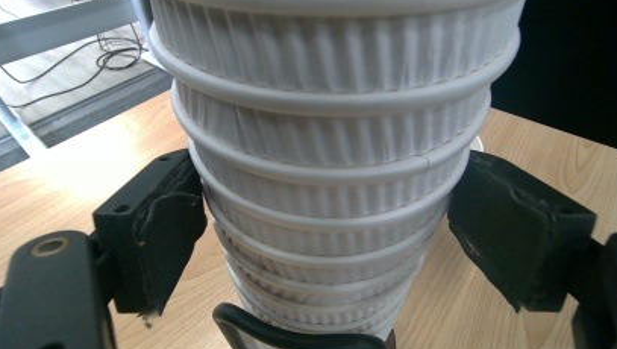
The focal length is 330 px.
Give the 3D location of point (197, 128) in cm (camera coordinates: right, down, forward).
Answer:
(-2.2, -0.9, 6.4)

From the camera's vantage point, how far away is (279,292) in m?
0.091

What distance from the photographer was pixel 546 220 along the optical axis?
0.213 feet

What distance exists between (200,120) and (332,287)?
0.052m

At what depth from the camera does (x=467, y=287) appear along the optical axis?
0.261 metres

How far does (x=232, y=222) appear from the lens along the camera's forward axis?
0.078 meters

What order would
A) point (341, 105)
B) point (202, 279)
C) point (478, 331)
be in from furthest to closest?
point (202, 279) > point (478, 331) > point (341, 105)

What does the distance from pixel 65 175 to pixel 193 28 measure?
0.389 metres

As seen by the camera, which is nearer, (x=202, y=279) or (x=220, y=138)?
(x=220, y=138)

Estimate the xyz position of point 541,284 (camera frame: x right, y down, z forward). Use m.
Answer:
(0.050, 0.023, 0.070)

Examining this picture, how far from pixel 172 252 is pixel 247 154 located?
3.9 centimetres

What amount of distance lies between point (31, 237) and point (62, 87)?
1731 mm

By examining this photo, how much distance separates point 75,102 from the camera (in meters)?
1.545

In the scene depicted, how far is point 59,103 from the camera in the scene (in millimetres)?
1536

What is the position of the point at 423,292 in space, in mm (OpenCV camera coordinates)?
(90, 92, 258)

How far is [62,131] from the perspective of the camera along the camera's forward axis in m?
1.397

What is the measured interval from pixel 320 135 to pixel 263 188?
0.059 ft

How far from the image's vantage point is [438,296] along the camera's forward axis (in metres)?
0.255

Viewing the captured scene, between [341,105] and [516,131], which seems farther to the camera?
[516,131]

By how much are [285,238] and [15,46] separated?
5.796 ft

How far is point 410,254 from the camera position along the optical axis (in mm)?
85

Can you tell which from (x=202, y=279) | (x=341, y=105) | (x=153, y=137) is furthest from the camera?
(x=153, y=137)
